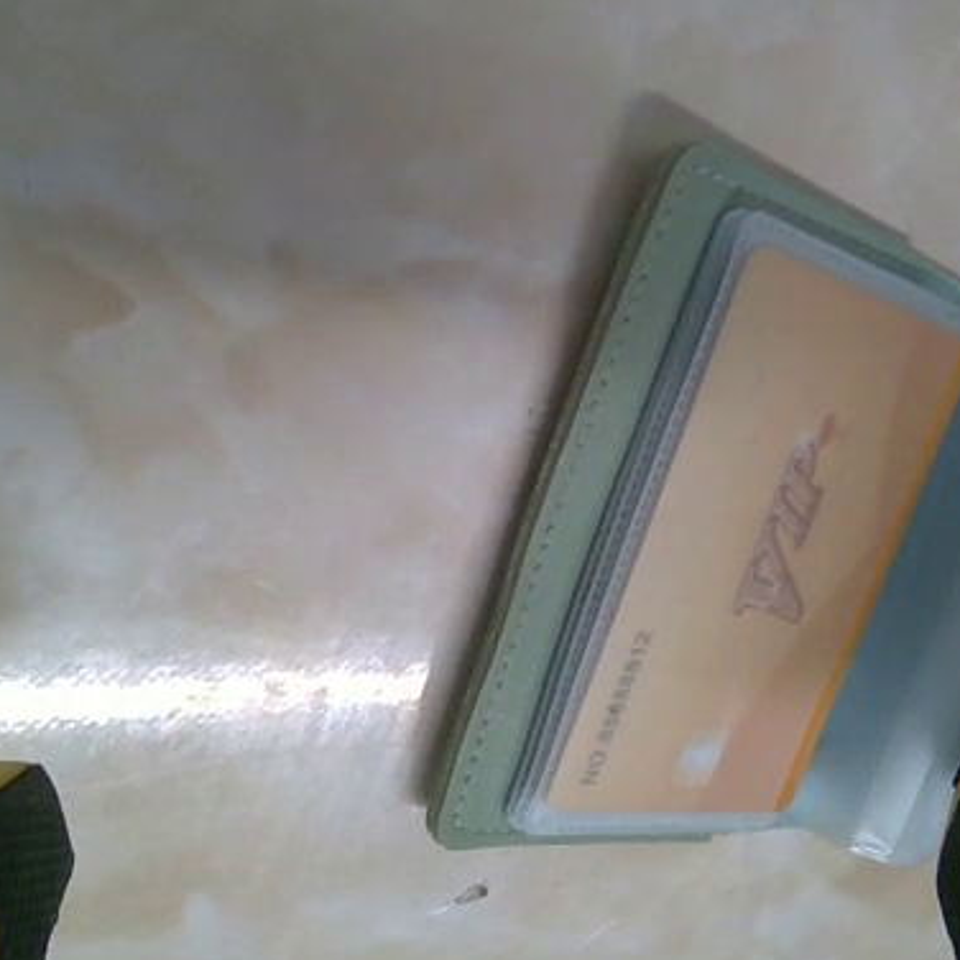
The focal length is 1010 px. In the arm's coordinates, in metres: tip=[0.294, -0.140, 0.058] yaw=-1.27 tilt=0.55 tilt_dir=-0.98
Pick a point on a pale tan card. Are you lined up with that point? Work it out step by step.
Pale tan card: at (823, 407)
Going straight down, the gripper lands at: (320, 623)
Gap right in the image: about 0.075 m
Gap up in the image: about 0.022 m
Image right, in the arm's axes = (cos(yaw), sin(yaw)) = (cos(-1.27), sin(-1.27)) = (0.296, -0.955)
Image up, in the arm's axes = (-sin(yaw), cos(yaw)) = (0.955, 0.296)
Move = gap right * image right + gap up * image up = 0.075 * (0.296, -0.955) + 0.022 * (0.955, 0.296) = (0.043, -0.065) m
Goal = tip + move = (0.294, -0.140) + (0.043, -0.065) = (0.337, -0.205) m
Distance to move = sqrt(0.043^2 + (-0.065)^2) = 0.078 m
Lined up (within 0.02 m)? 0.078 >= 0.02, so no
